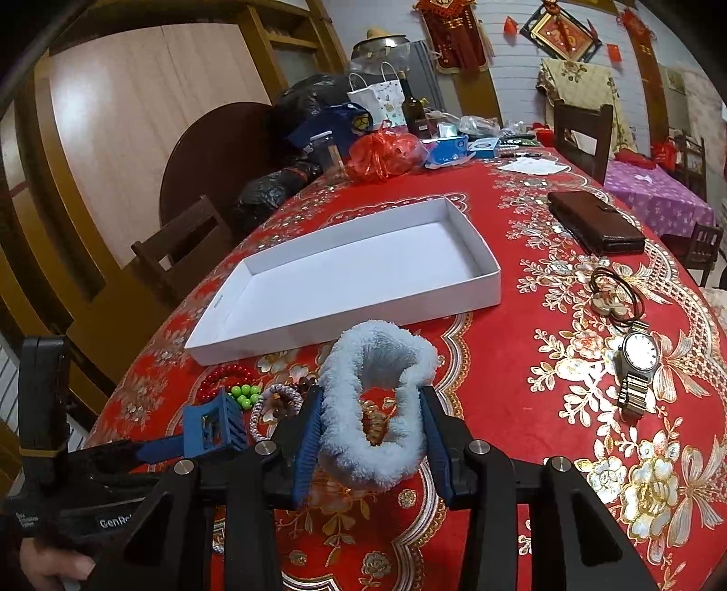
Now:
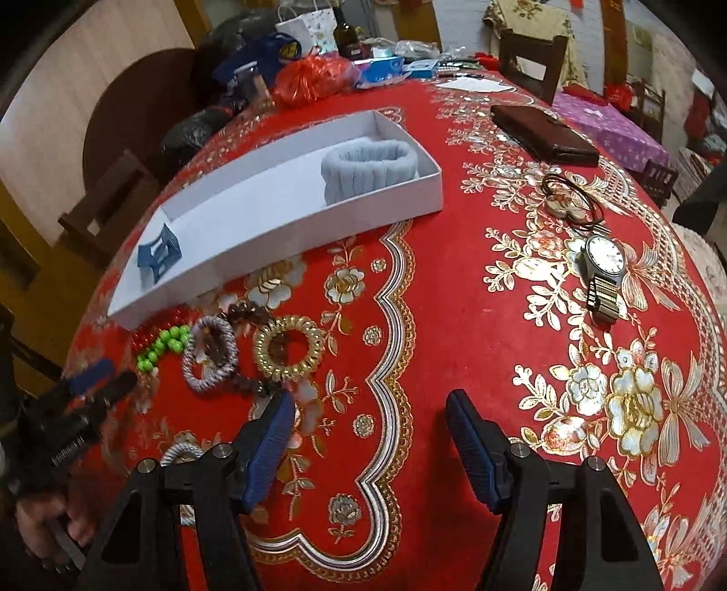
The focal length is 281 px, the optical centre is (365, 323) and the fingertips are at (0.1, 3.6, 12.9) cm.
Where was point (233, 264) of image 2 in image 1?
[307, 335]
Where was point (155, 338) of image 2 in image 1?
[225, 391]
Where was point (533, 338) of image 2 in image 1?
[564, 435]
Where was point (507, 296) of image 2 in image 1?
[546, 396]
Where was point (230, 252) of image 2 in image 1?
[305, 323]
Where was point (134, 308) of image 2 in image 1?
[210, 348]
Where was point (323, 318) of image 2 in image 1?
[385, 403]
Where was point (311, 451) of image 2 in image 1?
[358, 513]
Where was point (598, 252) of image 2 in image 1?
[634, 350]
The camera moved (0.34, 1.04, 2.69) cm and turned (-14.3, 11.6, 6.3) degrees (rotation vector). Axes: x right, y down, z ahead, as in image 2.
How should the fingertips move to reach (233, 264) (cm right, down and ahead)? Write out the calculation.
Same point in image 1: (307, 335)
Lens distortion: too large to triangulate
Depth by eye ≈ 19.6 cm
Right of the camera ≈ -10.1 cm
Down from the camera ≈ -4.5 cm
From the fingertips = (right, down, depth) - fingertips = (-10.1, -4.5, 19.6) - (0.1, 3.6, 12.9) = (-10.2, -8.1, 6.7) cm
Between the fingers? no
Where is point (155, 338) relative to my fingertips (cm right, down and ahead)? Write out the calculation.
Same point in image 1: (225, 391)
Lens distortion: too large to triangulate
Depth by eye ≈ 19.3 cm
Right of the camera ≈ -18.1 cm
Down from the camera ≈ 1.4 cm
From the fingertips = (right, down, depth) - fingertips = (-18.1, 1.4, 19.3) - (0.1, 3.6, 12.9) = (-18.2, -2.2, 6.4) cm
Between the fingers? no
